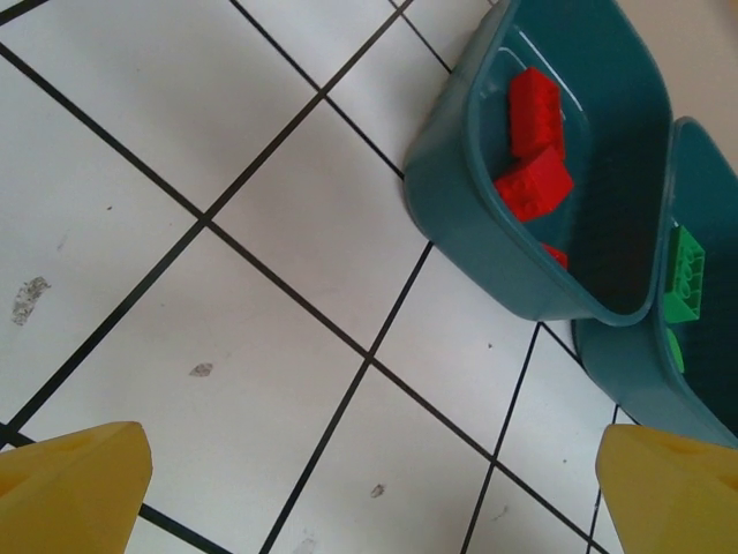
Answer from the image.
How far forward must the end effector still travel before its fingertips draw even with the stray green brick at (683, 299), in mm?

202mm

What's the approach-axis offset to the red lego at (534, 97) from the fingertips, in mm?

271mm

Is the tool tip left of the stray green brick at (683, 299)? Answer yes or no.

yes

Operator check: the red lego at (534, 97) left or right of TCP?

right

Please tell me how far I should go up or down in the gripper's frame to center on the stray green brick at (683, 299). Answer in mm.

down by 76mm

